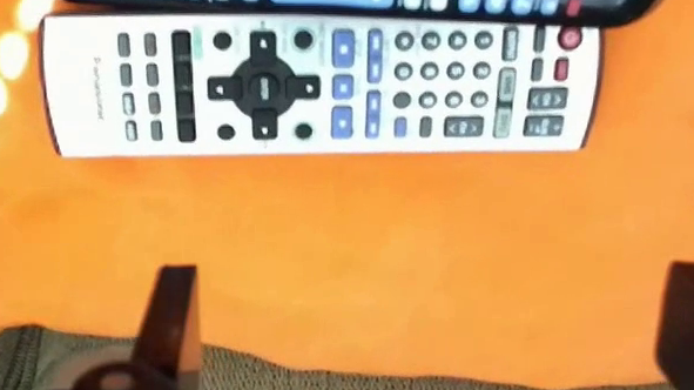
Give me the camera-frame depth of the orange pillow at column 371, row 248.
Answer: 349 mm
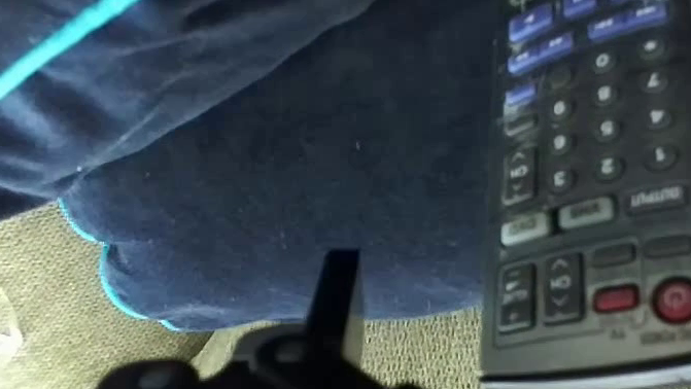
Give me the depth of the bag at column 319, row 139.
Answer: 250 mm
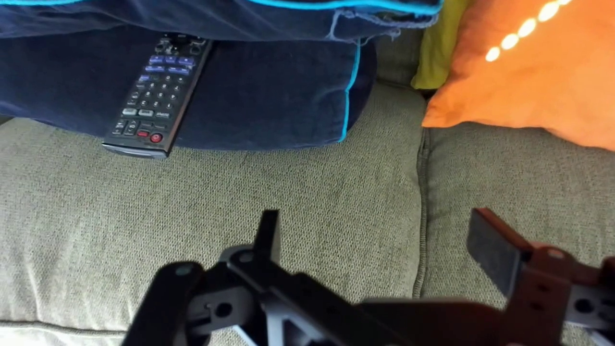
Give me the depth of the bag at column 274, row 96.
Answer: 339 mm
